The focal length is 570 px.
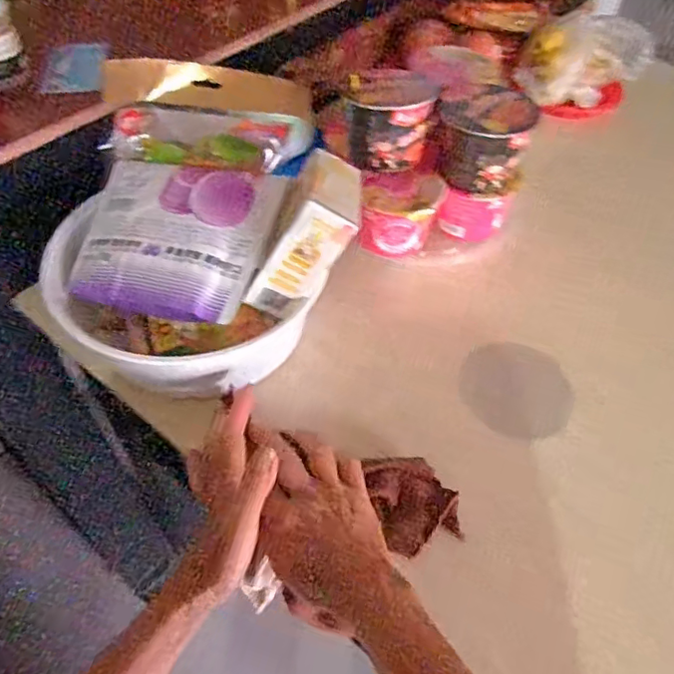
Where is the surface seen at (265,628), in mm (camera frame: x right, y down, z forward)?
(-150, 613, 1238)

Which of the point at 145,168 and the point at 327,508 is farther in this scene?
the point at 145,168

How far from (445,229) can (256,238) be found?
26.4 cm

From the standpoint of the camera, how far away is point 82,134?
52.1cm

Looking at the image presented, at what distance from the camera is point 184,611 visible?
371 millimetres

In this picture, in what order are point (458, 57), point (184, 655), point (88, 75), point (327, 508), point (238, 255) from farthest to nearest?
point (184, 655)
point (458, 57)
point (88, 75)
point (238, 255)
point (327, 508)

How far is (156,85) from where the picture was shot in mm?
532

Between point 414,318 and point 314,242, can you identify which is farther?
point 414,318

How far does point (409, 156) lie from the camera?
583 millimetres

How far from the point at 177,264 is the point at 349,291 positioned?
0.596ft

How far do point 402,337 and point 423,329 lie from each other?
2.3 cm

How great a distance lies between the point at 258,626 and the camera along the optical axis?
124.1cm

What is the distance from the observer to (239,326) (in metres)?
0.488

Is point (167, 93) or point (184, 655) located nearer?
point (167, 93)

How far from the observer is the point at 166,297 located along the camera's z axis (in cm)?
44.9

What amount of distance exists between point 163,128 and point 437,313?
0.328 metres

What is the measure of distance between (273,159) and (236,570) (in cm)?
36.3

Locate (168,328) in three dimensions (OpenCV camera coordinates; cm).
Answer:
(-14.0, -0.8, 47.7)

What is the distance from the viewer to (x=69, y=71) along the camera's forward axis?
553mm

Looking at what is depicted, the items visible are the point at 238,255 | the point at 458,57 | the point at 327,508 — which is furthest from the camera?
the point at 458,57

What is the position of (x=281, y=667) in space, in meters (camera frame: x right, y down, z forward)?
(-0.114, 0.679, 1.211)

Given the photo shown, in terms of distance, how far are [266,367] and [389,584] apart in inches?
8.96

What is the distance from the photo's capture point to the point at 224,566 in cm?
37.7
